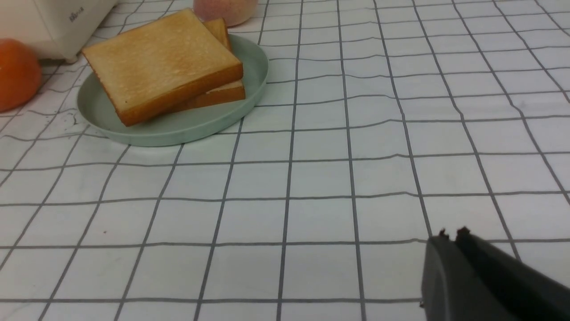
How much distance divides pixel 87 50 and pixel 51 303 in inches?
9.80

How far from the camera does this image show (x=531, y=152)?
30.2cm

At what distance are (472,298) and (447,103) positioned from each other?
0.993 ft

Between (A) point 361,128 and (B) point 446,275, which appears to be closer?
(B) point 446,275

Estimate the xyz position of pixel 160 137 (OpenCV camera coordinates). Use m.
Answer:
(-0.111, -0.026, 0.339)

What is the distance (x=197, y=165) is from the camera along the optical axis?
0.33 m

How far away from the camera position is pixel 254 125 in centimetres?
36.1

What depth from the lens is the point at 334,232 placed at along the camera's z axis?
0.27 meters

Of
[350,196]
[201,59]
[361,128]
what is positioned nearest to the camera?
[350,196]

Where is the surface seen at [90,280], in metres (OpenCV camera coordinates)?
(-0.131, 0.072, 0.261)

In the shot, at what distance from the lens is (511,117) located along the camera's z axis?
333 millimetres

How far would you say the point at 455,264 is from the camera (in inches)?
3.62

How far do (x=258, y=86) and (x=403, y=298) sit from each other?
0.807 ft

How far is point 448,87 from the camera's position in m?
0.37

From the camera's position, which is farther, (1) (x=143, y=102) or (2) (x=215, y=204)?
(1) (x=143, y=102)

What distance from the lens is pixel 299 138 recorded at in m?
0.34

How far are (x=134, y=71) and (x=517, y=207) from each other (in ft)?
1.09

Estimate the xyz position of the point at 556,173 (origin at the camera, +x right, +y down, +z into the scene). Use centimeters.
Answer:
(18.5, 0.4, 28.5)

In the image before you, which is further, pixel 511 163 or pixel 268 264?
pixel 511 163

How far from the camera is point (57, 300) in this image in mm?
253

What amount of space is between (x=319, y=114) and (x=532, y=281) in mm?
286

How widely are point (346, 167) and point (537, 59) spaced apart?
0.763 ft

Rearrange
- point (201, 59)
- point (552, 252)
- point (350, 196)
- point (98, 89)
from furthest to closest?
point (98, 89) > point (201, 59) > point (350, 196) > point (552, 252)
